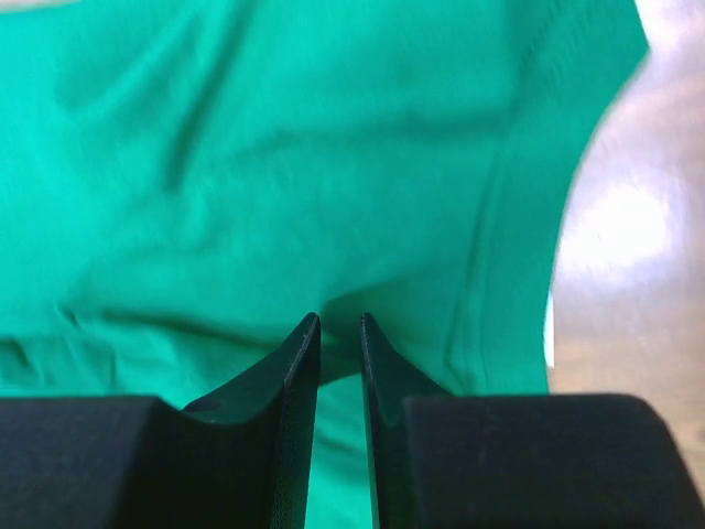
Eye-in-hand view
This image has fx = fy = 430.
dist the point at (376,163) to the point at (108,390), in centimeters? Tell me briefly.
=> Roughly 15.5 centimetres in a straight line.
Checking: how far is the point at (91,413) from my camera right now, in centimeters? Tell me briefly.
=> 3.3 centimetres.
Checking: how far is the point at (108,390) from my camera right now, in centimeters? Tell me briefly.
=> Maybe 18.9 centimetres.
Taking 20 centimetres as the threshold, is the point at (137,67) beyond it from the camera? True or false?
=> false
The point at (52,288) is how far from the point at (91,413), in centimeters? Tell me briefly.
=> About 17.6 centimetres.
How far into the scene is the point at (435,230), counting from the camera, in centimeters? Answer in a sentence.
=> The point at (435,230) sits about 13.6 centimetres away.
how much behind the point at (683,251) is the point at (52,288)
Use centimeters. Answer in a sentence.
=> The point at (52,288) sits 4.8 centimetres further back.
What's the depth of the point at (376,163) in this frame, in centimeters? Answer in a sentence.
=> That's 13.3 centimetres.
